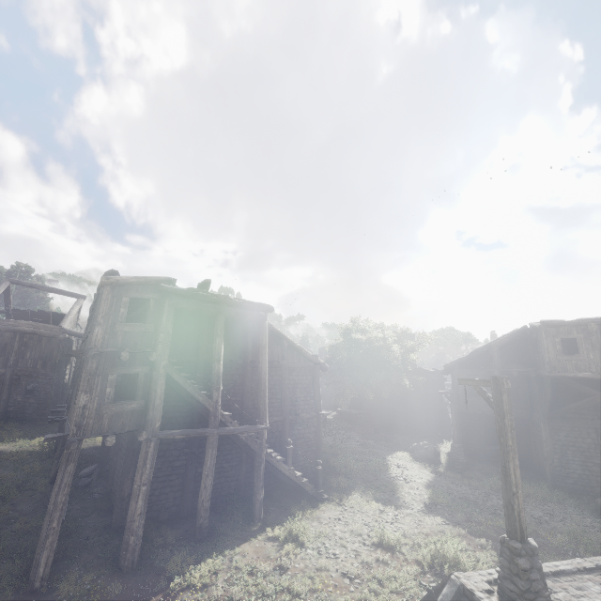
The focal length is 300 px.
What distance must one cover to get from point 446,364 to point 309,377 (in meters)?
12.2

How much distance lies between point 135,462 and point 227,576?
5.63 metres

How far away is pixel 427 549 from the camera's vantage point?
11094 millimetres

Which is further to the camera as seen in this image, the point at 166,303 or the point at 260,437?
the point at 260,437

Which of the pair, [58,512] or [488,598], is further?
[58,512]

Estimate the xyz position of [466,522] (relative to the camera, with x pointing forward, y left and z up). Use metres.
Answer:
(13.25, -7.31, -9.79)

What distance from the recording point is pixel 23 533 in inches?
418

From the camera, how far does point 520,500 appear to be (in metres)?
6.87

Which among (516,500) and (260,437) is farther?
(260,437)

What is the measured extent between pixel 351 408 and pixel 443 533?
26895 millimetres

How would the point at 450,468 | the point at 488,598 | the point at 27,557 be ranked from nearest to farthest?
the point at 488,598, the point at 27,557, the point at 450,468

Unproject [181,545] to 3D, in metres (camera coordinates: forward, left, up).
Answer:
(10.77, 4.26, -8.77)

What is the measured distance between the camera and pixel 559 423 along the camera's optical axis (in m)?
17.9

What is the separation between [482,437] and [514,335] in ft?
29.4

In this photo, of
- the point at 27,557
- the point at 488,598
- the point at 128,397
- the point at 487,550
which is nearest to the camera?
the point at 488,598

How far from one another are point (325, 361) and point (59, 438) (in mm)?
23283

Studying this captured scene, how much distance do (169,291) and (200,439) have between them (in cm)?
707

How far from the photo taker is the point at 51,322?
26766 mm

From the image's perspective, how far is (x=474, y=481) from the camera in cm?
1783

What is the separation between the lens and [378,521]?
13.0 meters

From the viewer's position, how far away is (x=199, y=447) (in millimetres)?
13766

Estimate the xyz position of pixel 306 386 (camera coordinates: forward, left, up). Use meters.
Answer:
(18.08, -0.37, -5.17)

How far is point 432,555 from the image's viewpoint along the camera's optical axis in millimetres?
10508
